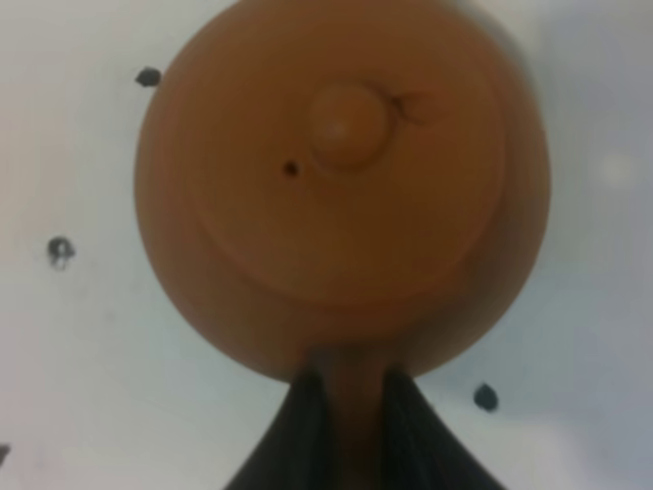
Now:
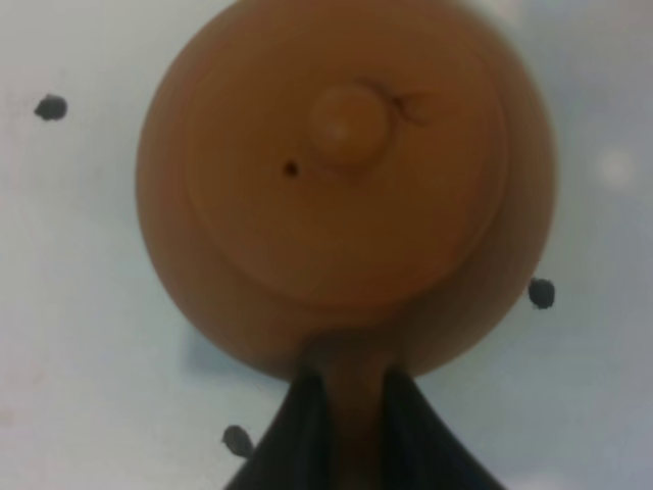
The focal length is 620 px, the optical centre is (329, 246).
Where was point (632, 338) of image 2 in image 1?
[600, 261]
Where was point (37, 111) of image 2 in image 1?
[137, 80]
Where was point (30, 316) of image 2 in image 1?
[129, 237]
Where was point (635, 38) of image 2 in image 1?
[605, 30]
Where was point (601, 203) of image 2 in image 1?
[577, 157]
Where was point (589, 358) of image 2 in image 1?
[566, 276]
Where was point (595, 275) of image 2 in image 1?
[571, 212]
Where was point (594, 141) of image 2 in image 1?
[572, 109]
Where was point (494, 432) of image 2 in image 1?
[491, 331]
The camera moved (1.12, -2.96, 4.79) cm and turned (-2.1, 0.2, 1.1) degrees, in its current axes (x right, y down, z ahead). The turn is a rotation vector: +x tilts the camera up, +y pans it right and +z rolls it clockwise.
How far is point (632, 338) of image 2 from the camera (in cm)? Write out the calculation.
In image 1: (600, 261)
Lens distortion: small
Corrected for the turn = (600, 261) rotated by (2.1, -0.2, -1.1) degrees = (597, 233)
Shift in y = 233 − 338 = -105 px
Pixels from centre = 233 − 246 = -13 px
Depth = (focal length × move down − pixels from centre × move ahead) ÷ shift = (620 × (-2.96) − (-13) × 4.79) ÷ (-105) = (-1835.2 − (-62.27)) ÷ (-105) = -1772.93 ÷ (-105) = 16.9 cm
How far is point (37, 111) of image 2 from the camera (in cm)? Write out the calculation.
In image 1: (137, 80)
Lens distortion: small
Corrected for the turn = (137, 80) rotated by (2.1, -0.2, -1.1) degrees = (129, 59)
Shift in x = 129 − 37 = 92 px
Pixels from centre = 129 − 329 = -200 px
Depth = (focal length × move right − pixels from centre × move ahead) ÷ shift = (620 × 1.12 − (-200) × 4.79) ÷ 92 = (694.4 − (-958)) ÷ 92 = 1652.4 ÷ 92 = 18.0 cm
